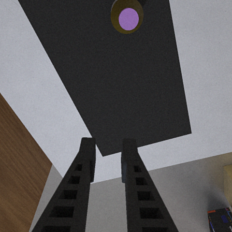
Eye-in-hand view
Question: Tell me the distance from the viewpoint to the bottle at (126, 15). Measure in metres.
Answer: 0.287 m.

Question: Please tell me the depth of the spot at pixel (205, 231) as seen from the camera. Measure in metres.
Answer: 2.133 m.

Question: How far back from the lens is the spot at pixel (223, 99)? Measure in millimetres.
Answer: 534 mm.

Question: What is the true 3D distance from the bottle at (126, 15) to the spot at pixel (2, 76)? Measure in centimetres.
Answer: 37.1 cm.

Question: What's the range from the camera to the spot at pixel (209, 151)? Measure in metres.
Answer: 0.639 m.

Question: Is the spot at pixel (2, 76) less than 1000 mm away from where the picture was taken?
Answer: Yes.

